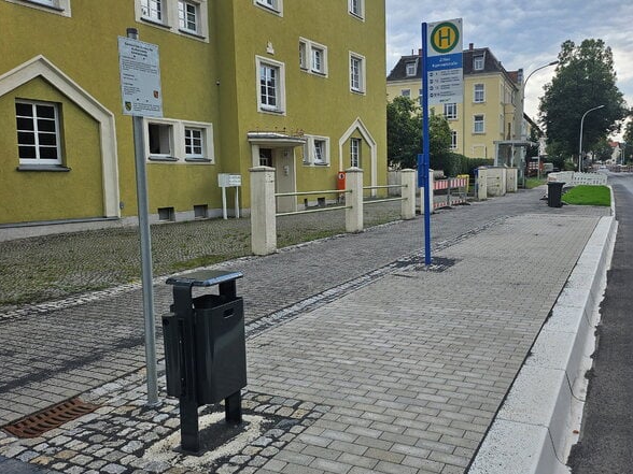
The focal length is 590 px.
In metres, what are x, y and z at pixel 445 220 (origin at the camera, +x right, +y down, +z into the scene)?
(3.82, -0.48, 17.33)

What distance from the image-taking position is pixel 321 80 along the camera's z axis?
24.6 m

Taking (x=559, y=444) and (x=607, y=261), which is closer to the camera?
(x=559, y=444)

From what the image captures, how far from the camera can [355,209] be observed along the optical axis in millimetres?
14523

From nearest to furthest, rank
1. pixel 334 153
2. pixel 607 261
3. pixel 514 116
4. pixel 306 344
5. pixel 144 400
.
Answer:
pixel 144 400, pixel 306 344, pixel 607 261, pixel 334 153, pixel 514 116

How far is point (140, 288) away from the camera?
26.8ft

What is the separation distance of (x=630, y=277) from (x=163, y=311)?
682 centimetres

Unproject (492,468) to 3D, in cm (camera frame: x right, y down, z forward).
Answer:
(88, 116, 292)

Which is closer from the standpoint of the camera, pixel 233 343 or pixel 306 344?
pixel 233 343

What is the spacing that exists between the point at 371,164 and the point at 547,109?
154 feet

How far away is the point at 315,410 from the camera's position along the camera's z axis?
379 cm

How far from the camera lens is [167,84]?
1789 centimetres

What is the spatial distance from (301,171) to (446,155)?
55.8 feet

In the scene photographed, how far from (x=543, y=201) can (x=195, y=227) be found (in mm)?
15401

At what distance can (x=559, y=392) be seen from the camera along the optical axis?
386 centimetres

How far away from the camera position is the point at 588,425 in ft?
12.4

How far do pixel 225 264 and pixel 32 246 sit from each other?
5.04m

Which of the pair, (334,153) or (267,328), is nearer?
(267,328)

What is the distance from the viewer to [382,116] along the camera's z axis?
1191 inches

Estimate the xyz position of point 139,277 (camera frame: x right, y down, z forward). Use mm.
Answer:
(-2672, 619, 9112)

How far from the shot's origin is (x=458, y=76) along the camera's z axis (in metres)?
8.91

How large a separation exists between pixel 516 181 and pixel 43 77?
2752 centimetres

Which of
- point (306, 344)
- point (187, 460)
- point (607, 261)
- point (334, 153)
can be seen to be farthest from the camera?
point (334, 153)
